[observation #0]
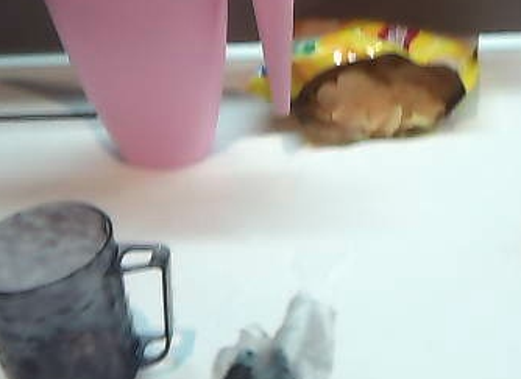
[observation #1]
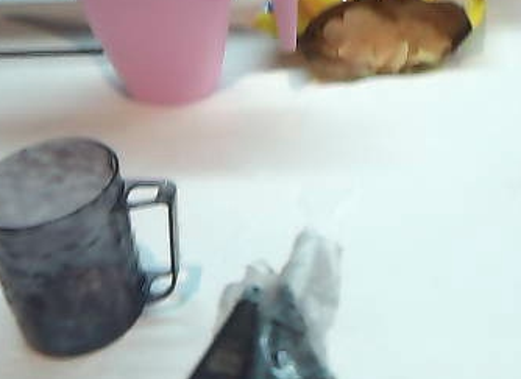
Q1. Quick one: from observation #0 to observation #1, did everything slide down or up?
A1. up

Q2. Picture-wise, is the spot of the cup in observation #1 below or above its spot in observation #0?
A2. above

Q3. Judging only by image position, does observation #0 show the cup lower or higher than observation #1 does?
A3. lower

